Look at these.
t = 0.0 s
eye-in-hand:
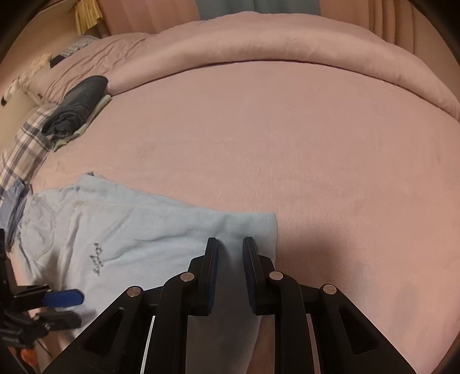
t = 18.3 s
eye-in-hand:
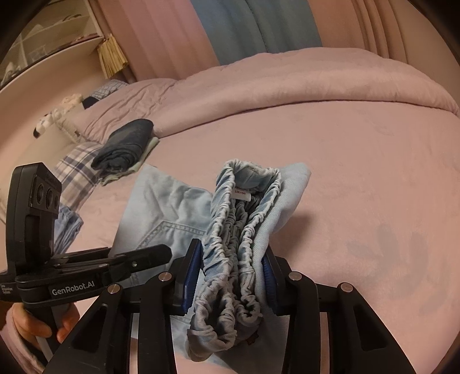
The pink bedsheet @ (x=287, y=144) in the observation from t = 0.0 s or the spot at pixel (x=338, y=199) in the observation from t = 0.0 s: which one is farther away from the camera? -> the pink bedsheet @ (x=287, y=144) in the observation from t = 0.0 s
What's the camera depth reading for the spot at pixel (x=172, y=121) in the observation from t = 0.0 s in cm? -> 23.2 centimeters
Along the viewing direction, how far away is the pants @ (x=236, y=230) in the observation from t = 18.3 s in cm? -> 11.8 centimeters
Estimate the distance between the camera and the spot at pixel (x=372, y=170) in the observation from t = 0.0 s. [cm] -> 13.2 centimeters
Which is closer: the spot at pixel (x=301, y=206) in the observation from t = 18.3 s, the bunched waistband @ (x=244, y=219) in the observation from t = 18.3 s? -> the bunched waistband @ (x=244, y=219) in the observation from t = 18.3 s
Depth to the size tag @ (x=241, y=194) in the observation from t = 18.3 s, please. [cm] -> 12.6 centimeters
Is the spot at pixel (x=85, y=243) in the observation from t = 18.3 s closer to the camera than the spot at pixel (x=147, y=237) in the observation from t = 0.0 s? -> no
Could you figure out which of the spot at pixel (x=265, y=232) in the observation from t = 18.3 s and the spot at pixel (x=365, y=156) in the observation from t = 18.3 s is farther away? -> the spot at pixel (x=365, y=156) in the observation from t = 18.3 s
